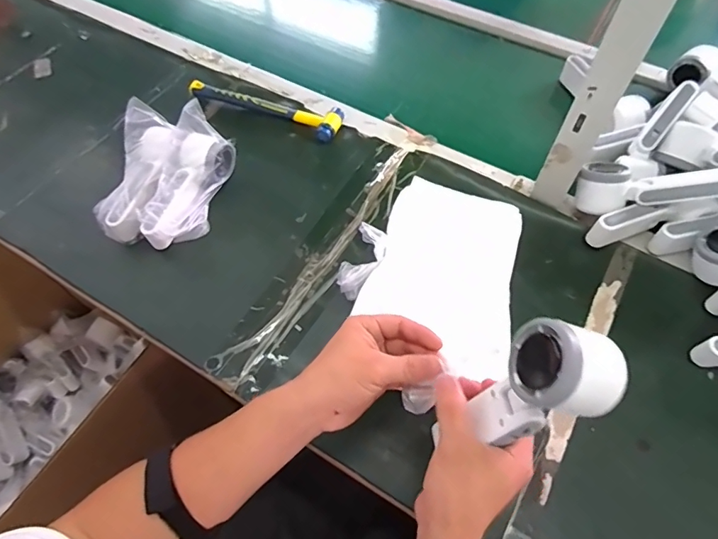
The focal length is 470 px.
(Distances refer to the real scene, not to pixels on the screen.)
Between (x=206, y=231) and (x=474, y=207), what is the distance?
1.118 feet

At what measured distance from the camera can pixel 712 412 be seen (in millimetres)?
493

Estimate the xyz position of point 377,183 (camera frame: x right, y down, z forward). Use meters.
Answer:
(0.025, -0.119, 0.645)

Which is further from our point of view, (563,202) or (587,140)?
(563,202)

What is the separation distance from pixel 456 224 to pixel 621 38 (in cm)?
23.4

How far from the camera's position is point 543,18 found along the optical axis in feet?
5.566

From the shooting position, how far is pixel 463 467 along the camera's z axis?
34.1cm

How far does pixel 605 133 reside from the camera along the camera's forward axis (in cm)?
64.5

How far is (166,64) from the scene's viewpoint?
77.9 cm

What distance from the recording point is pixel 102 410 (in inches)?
24.90

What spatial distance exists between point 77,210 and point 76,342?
416 mm

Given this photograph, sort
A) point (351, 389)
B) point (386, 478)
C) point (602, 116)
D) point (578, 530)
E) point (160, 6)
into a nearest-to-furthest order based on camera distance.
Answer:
point (351, 389), point (578, 530), point (602, 116), point (386, 478), point (160, 6)

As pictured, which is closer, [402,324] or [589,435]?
[402,324]

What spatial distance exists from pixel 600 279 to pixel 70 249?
65.7 cm

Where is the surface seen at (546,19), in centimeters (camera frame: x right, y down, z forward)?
(67.4, -89.7, 167.7)

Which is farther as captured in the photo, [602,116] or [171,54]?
[171,54]

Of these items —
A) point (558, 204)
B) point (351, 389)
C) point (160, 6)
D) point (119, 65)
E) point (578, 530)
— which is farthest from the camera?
point (160, 6)

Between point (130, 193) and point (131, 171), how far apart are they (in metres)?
0.034

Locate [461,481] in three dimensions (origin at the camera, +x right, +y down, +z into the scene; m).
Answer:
(0.074, 0.153, 0.337)

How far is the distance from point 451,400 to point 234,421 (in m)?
0.181

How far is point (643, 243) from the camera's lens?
1.942 ft

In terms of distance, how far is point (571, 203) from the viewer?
0.616 metres

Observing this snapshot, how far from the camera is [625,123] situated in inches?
25.46
